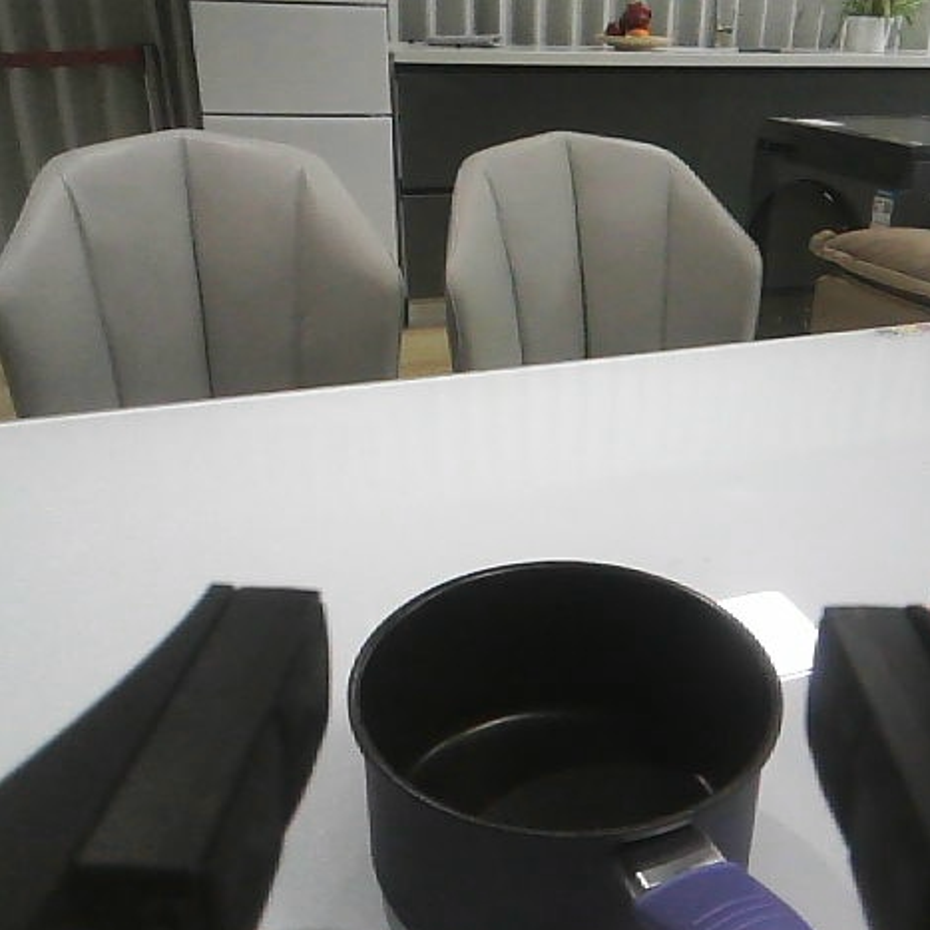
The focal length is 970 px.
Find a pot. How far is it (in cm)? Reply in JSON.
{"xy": [564, 723], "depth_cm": 47.8}
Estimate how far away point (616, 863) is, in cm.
31.6
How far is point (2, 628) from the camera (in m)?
0.544
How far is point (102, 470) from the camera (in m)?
0.719
